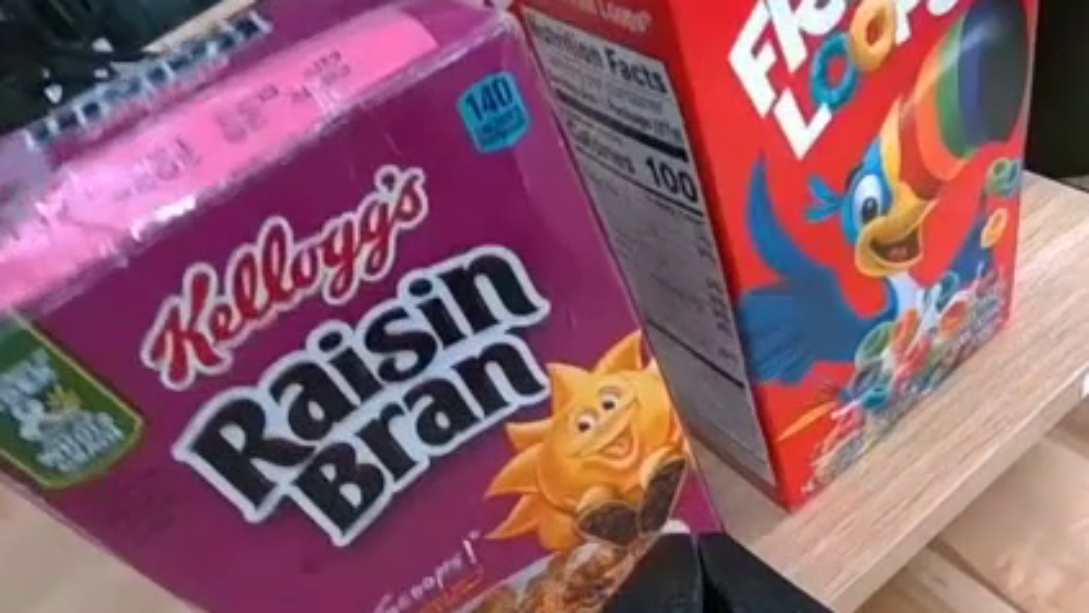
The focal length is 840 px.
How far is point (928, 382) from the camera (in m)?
0.18
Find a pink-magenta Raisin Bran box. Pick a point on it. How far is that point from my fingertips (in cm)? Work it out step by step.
Where the fingertips would meet: pixel (705, 569), depth ~ 10.9 cm
Pink-magenta Raisin Bran box: pixel (266, 320), depth ~ 9.1 cm
Forward = object depth - fingertip depth = 9.1 - 10.9 = -1.8 cm
Right of the fingertips ~ -5.0 cm
Down from the fingertips ~ -3.0 cm
Distance = sqrt(forward**2 + right**2 + down**2) = sqrt((-1.8)**2 + (-5.0)**2 + (-3.0)**2) = 6.1 cm
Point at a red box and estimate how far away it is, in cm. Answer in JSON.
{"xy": [794, 91], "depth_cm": 11.6}
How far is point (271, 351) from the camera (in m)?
0.09
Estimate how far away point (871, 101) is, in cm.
12.6
